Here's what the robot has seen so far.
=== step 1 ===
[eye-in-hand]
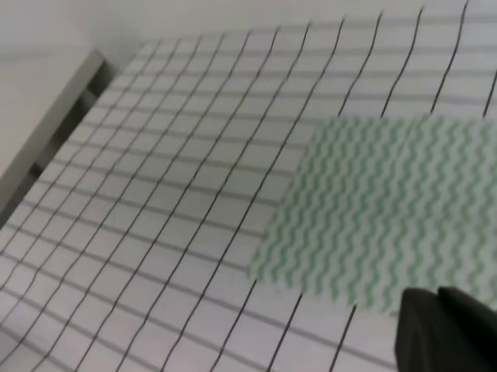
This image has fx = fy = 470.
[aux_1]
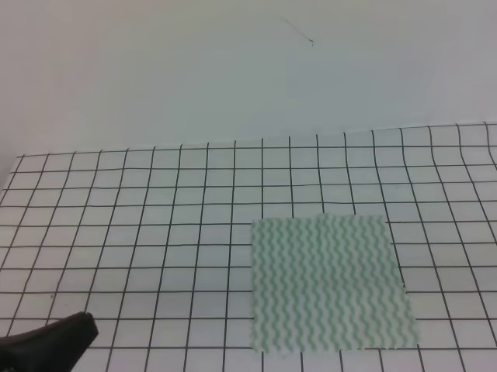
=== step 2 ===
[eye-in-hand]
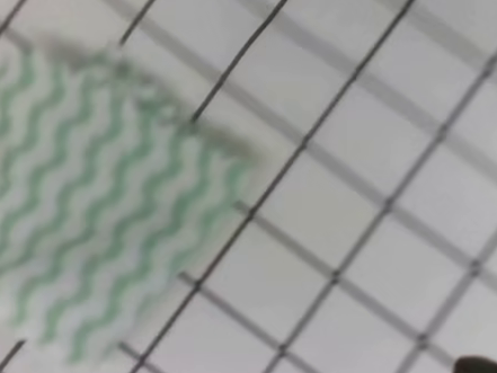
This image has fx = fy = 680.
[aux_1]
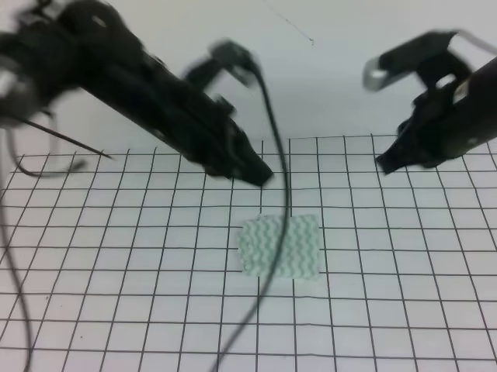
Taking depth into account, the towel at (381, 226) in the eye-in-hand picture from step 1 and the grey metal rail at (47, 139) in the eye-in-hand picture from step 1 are 61.1 cm apart.
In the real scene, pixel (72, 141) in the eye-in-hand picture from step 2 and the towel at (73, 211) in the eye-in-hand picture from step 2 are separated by 3.3 cm, point to point.
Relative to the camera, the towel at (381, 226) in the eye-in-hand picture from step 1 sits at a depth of 40.2 cm.
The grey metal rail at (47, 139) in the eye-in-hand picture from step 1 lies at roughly 80.2 cm from the camera.
